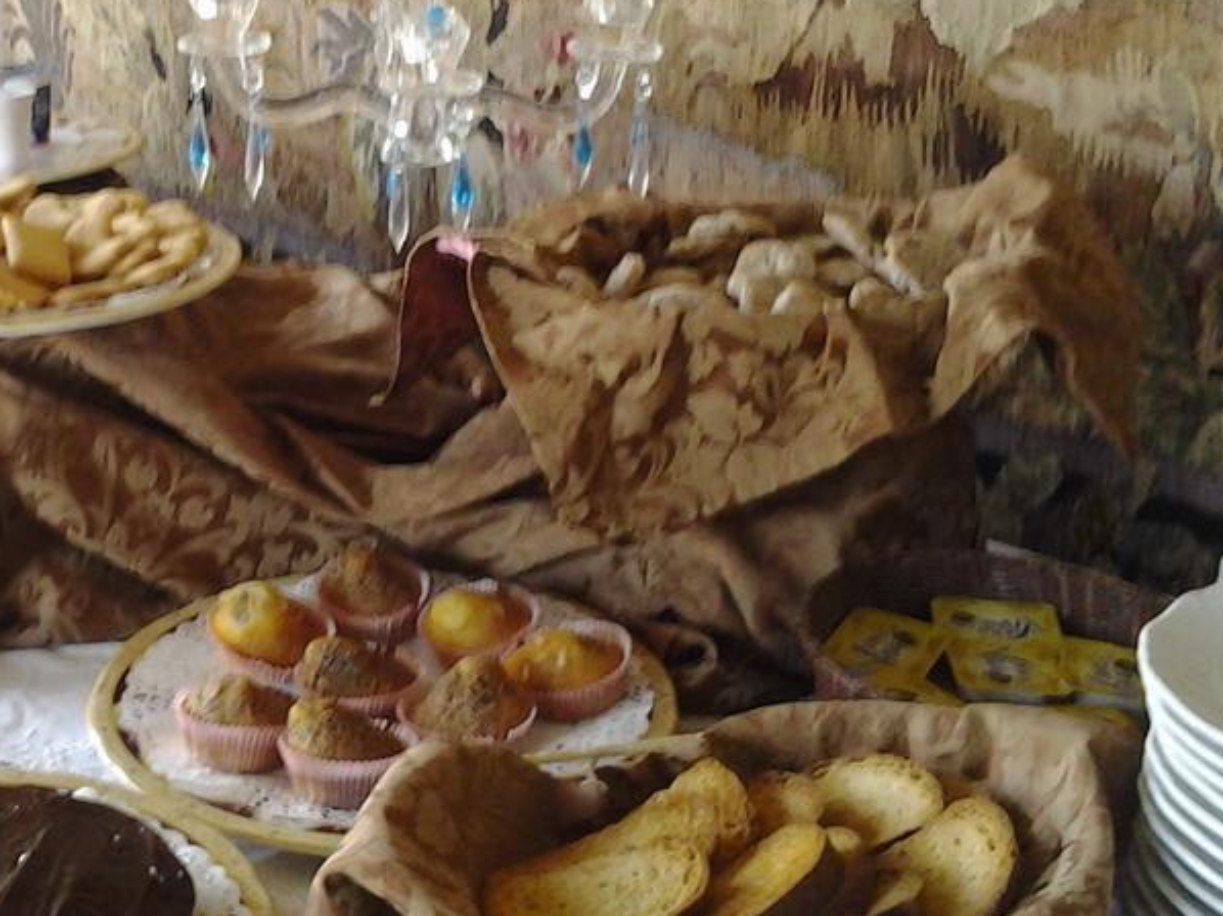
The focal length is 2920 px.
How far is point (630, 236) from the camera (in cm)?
179.1
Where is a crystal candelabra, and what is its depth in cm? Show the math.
Pixel: (420, 64)
Endpoints: (176, 48), (655, 72)
Span in pixels = sqrt((655 - 176)^2 + (72 - 48)^2) = 480 px
Real span ≈ 29.1 cm
Distance = focal length * real span / span in pixels = 2920 * 29.1 / 480 = 177.0 cm
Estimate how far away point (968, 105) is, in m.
1.789
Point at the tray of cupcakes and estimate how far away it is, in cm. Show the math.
Pixel: (360, 692)
Endpoints: (88, 720), (655, 659)
Span in pixels = sqrt((655 - 88)^2 + (720 - 659)^2) = 570 px
Real span ≈ 30.7 cm
Distance = focal length * real span / span in pixels = 2920 * 30.7 / 570 = 157.3 cm
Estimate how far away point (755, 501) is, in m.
1.631
